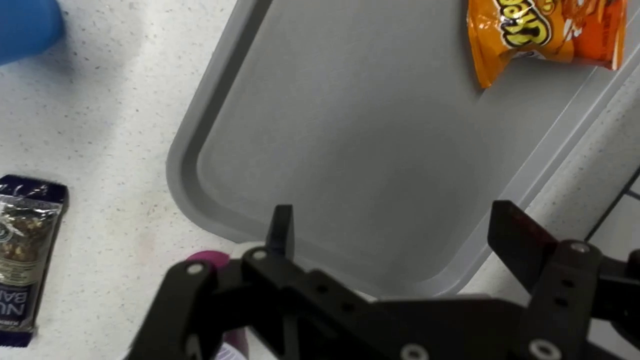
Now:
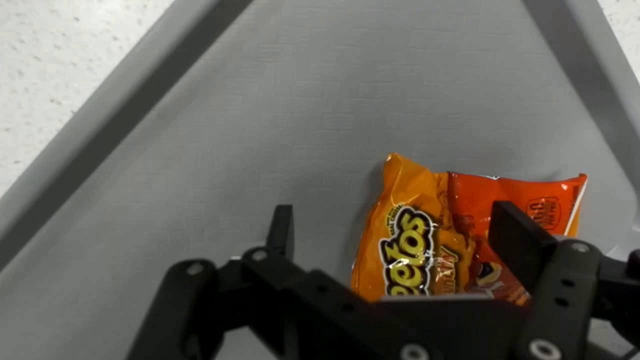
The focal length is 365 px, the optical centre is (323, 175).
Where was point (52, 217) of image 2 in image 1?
[249, 48]
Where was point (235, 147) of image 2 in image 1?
out of view
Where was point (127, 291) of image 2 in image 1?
[306, 101]
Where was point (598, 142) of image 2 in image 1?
out of view
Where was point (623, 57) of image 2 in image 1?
out of view
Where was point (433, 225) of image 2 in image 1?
out of view
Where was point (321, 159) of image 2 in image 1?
out of view
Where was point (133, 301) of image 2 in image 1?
[311, 109]
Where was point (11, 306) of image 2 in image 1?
[233, 132]
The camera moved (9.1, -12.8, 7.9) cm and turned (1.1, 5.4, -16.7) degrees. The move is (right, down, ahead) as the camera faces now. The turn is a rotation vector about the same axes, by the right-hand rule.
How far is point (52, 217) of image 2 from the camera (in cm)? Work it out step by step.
In image 1: (249, 48)
Lens distortion: small
Corrected for the turn = (249, 48) rotated by (-1.1, -5.4, 16.7) degrees = (253, 32)
Parallax in x = 253 − 52 = 201 px
Pixels from centre = 253 − 323 = -70 px
Depth = (focal length × move right − pixels from centre × move ahead) / parallax = (365 × 9.1 − (-70) × 7.9) / 201 = (3321.5 − (-553)) / 201 = 3874.5 / 201 = 19.3 cm
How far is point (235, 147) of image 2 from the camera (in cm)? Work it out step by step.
In image 1: out of view, so can't triangulate
Estimated depth ≈ 18.9 cm
